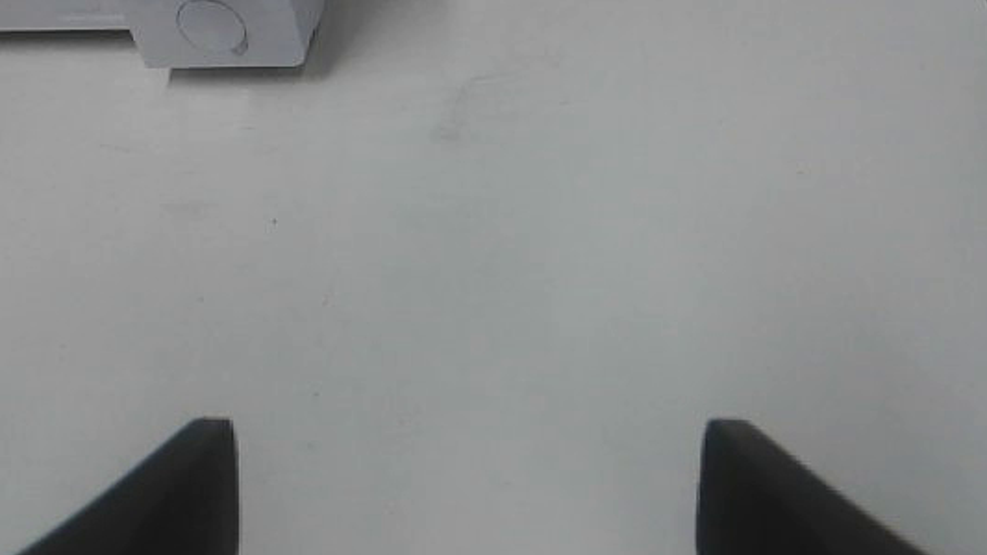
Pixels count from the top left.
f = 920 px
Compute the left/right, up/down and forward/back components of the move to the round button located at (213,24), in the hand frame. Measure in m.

0.130 meters to the left, 0.003 meters up and 0.409 meters forward.

